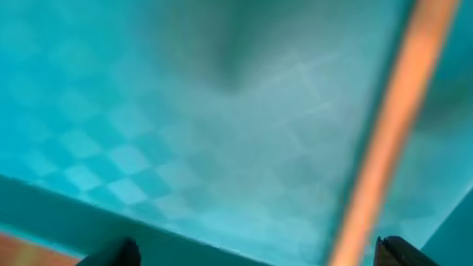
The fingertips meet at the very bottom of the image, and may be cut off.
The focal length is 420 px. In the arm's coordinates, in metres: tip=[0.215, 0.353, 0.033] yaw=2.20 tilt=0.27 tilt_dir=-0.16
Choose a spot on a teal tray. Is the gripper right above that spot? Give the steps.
Teal tray: at (123, 33)
Going straight down, the gripper lands at: (281, 150)
Offset right in the image ~ -0.043 m
Offset up in the image ~ 0.034 m
Image right, in the arm's axes = (cos(yaw), sin(yaw)) = (cos(2.20), sin(2.20)) = (-0.589, 0.808)
Image up, in the arm's axes = (-sin(yaw), cos(yaw)) = (-0.808, -0.589)
Move = offset right * image right + offset up * image up = -0.043 * (-0.589, 0.808) + 0.034 * (-0.808, -0.589) = (-0.002, -0.055) m
New position = tip + move = (0.215, 0.353) + (-0.002, -0.055) = (0.213, 0.298) m
Length of the move = sqrt((-0.002)**2 + (-0.055)**2) = 0.055 m
Lined up (within 0.02 m)? 0.055 >= 0.02, so no
